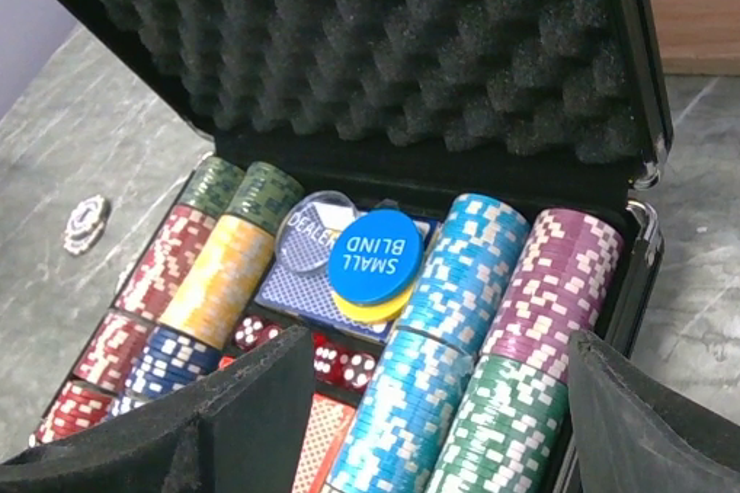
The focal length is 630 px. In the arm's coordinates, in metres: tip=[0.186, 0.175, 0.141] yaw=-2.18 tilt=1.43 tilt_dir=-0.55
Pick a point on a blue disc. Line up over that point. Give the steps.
Blue disc: pixel (375, 252)
Spot straight below the gripper: (587, 469)
Gap right in the picture ≈ -0.081 m
Gap up in the picture ≈ 0.100 m
Picture right, in the arm's axes = (cos(yaw), sin(yaw)) = (cos(-2.18), sin(-2.18)) = (-0.572, -0.820)
Picture up, in the arm's axes = (-sin(yaw), cos(yaw)) = (0.820, -0.572)
Move = gap right · picture right + gap up · picture up = -0.081 · (-0.572, -0.820) + 0.100 · (0.820, -0.572) = (0.128, 0.009) m
New position = tip + move = (0.186, 0.175) + (0.128, 0.009) = (0.314, 0.184) m
Distance to move = √(0.128² + 0.009²) = 0.128 m
Lined up before moving (within 0.02 m)? 0.128 ≥ 0.02, so no
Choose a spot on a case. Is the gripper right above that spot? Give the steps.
Case: pixel (410, 55)
Spot straight below the gripper: (587, 469)
Gap right in the picture ≈ -0.033 m
Gap up in the picture ≈ 0.152 m
Picture right, in the arm's axes = (cos(yaw), sin(yaw)) = (cos(-2.18), sin(-2.18)) = (-0.572, -0.820)
Picture up, in the arm's axes = (-sin(yaw), cos(yaw)) = (0.820, -0.572)
Move = gap right · picture right + gap up · picture up = -0.033 · (-0.572, -0.820) + 0.152 · (0.820, -0.572) = (0.144, -0.060) m
New position = tip + move = (0.186, 0.175) + (0.144, -0.060) = (0.330, 0.115) m
Distance to move = √(0.144² + (-0.060)²) = 0.156 m
Lined up (within 0.02 m)? 0.156 ≥ 0.02, so no
